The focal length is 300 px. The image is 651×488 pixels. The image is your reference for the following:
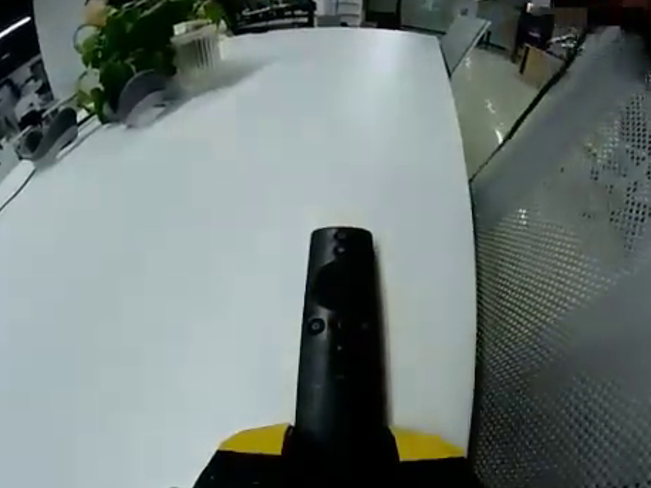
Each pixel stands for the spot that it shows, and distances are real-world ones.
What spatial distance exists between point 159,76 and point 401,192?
44.8cm

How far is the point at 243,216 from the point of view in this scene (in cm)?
21.4

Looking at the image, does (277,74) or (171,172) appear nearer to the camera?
(171,172)

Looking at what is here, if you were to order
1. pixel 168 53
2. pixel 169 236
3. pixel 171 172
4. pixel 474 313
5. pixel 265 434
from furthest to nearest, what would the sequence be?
pixel 168 53, pixel 171 172, pixel 169 236, pixel 474 313, pixel 265 434

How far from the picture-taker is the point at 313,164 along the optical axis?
0.841 ft

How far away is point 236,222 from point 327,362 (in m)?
0.133

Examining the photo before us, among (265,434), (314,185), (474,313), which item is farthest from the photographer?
(314,185)

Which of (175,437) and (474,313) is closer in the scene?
(175,437)

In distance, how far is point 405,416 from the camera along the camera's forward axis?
4.59 inches

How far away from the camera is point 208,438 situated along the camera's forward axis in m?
0.112

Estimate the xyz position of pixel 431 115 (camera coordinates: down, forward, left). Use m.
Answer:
(-0.161, 0.332, -0.128)

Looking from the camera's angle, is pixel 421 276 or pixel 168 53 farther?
pixel 168 53

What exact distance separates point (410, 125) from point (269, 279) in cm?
24.0

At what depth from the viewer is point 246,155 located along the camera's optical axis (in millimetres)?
277

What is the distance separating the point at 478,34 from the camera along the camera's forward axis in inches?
24.89

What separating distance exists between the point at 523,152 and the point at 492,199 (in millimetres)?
44

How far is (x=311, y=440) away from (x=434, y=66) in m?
0.685

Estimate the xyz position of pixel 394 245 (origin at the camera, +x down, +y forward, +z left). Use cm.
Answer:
(0.1, 18.7, -4.3)

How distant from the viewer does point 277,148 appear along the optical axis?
280 mm

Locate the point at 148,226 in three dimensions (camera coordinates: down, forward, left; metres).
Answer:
(-0.017, 0.217, 0.146)

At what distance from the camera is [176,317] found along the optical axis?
6.24 inches

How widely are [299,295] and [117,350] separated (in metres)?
0.121

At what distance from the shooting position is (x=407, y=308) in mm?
156
